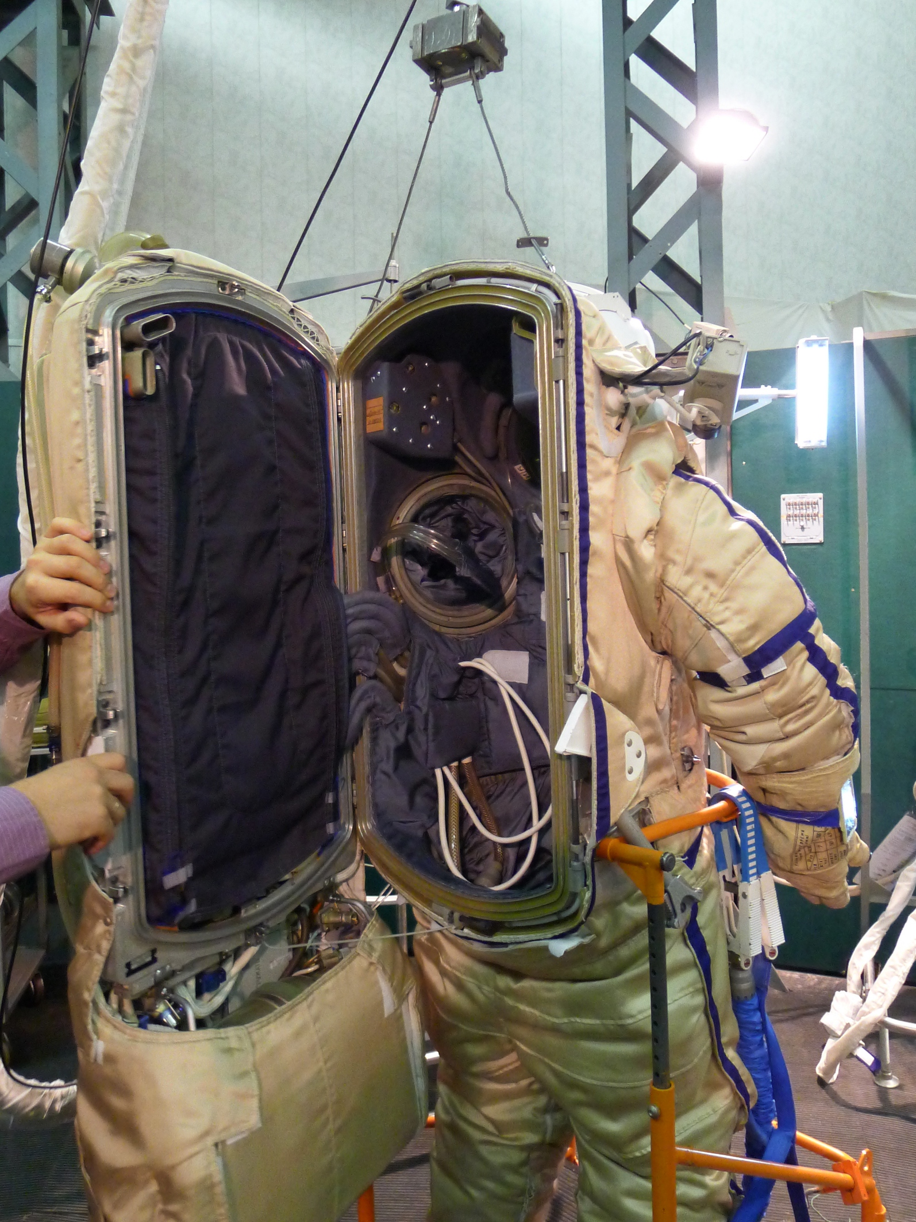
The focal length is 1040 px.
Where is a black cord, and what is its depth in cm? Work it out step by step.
Pixel: (403, 210)
Edges: (366, 315), (440, 88)
Apparent size = √((440 − 366)² + (315 − 88)²) = 239 px
Actual size ≈ 31.0 cm
Depth = focal length × actual size / apparent size = 1040 × 31.0 / 239 = 134.9 cm
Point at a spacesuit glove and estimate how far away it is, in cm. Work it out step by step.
Pixel: (813, 859)
Edges: (761, 825), (848, 886)
Apparent size = √((848 − 761)² + (886 − 825)²) = 106 px
Actual size ≈ 13.0 cm
Depth = focal length × actual size / apparent size = 1040 × 13.0 / 106 = 127.5 cm
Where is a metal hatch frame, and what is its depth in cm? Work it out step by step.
Pixel: (112, 637)
Edges: (180, 264), (180, 973)
Apparent size = 973 − 264 = 709 px
Actual size ≈ 70.8 cm
Depth = focal length × actual size / apparent size = 1040 × 70.8 / 709 = 103.9 cm
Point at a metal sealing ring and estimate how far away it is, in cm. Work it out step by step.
Pixel: (454, 555)
Edges: (424, 483), (475, 634)
Apparent size = √((475 − 424)² + (634 − 483)²) = 159 px
Actual size ≈ 21.7 cm
Depth = focal length × actual size / apparent size = 1040 × 21.7 / 159 = 141.9 cm
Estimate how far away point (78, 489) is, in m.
0.993
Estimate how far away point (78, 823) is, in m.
0.959
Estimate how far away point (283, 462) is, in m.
1.223
